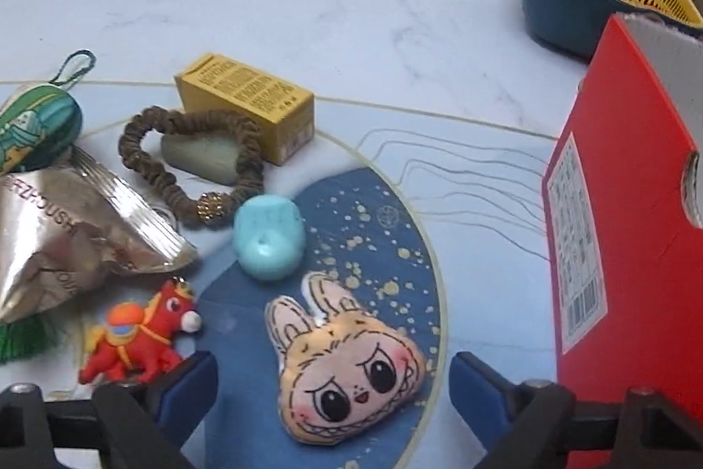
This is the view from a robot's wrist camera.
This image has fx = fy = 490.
From the camera's view, compared with the red-edged white cardboard box at pixel (657,283), is the light blue egg-shaped toy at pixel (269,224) right or left? -> left
Can you confirm whether the light blue egg-shaped toy is narrower than 2 inches? True or false? -> true
the move from the yellow carton at pixel (210,83) to the red-edged white cardboard box at pixel (657,283) in camera left/right, up/down, forward/back? Report lengths in inches. Use signs: + is right and up and forward. -> 6.5, -3.9, -4.6
In the photo, compared with the yellow carton at pixel (210,83), is the light blue egg-shaped toy down or up? -> down
Destination is the light blue egg-shaped toy. Moving the red-edged white cardboard box at pixel (657,283) there: closer to the camera or farther from the camera? -> farther
